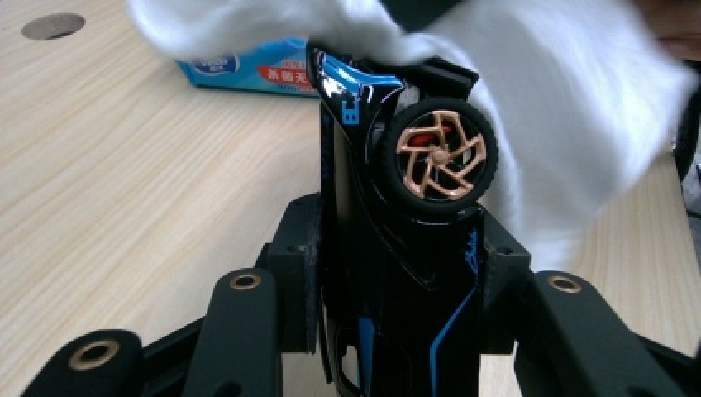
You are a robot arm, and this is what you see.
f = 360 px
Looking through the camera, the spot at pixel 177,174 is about 22.2 centimeters away.
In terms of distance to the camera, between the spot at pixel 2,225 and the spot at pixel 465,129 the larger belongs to the spot at pixel 2,225.
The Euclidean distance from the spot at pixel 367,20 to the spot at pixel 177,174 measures 18.6 centimeters.
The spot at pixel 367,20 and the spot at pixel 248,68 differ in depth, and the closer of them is the spot at pixel 367,20.
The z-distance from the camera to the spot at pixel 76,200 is 20.6 centimeters.
